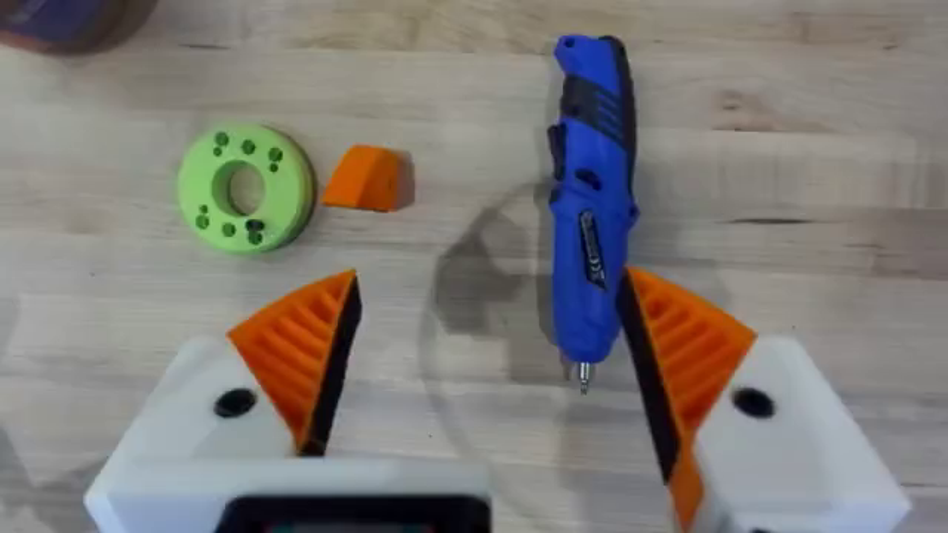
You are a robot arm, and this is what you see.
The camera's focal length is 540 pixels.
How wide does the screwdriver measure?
Around 0.054m.
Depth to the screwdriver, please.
Around 0.329m.
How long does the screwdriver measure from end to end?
Around 0.201m.
